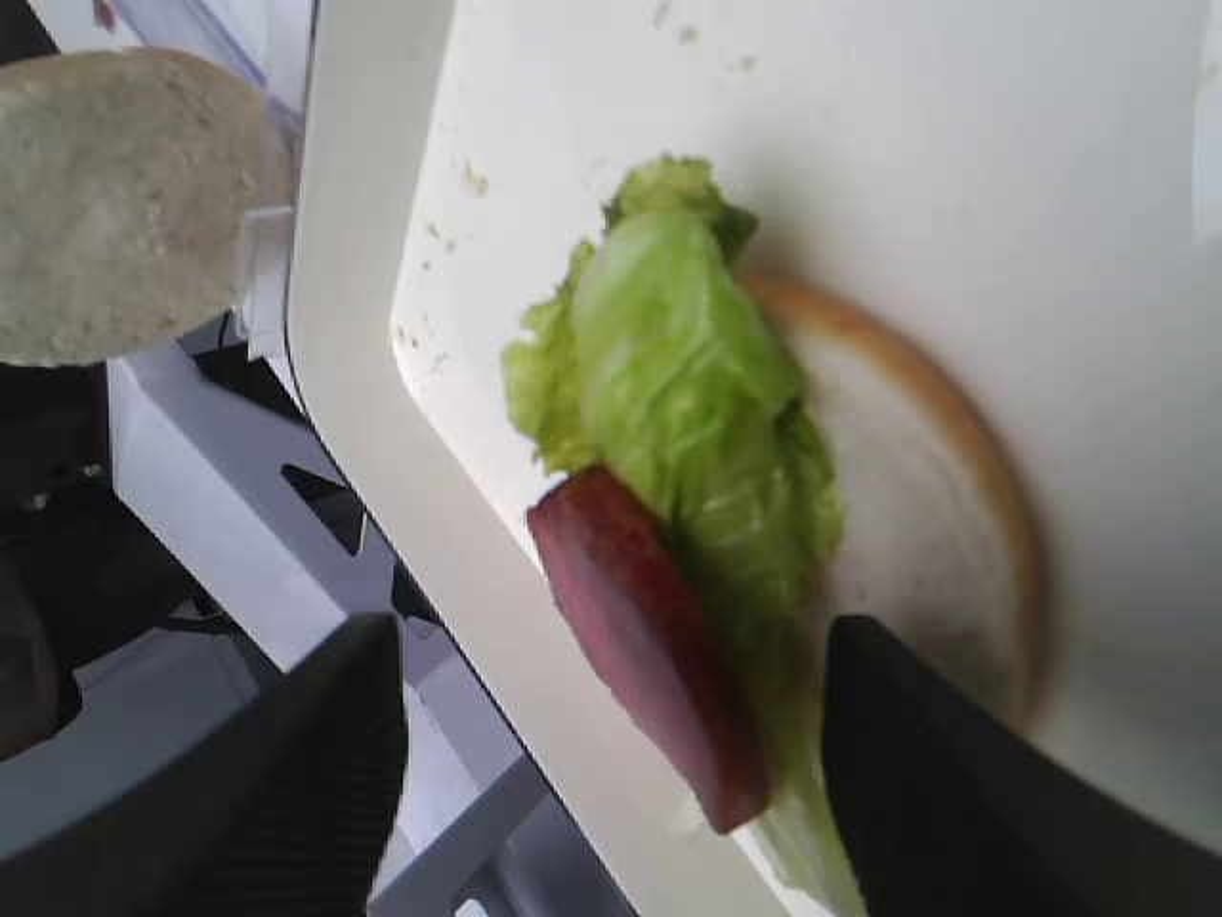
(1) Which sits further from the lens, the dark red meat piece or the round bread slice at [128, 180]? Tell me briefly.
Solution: It's the round bread slice.
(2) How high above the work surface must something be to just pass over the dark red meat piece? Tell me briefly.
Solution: It reaches 4 cm.
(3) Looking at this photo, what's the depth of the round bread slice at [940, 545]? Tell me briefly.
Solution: Roughly 12 cm.
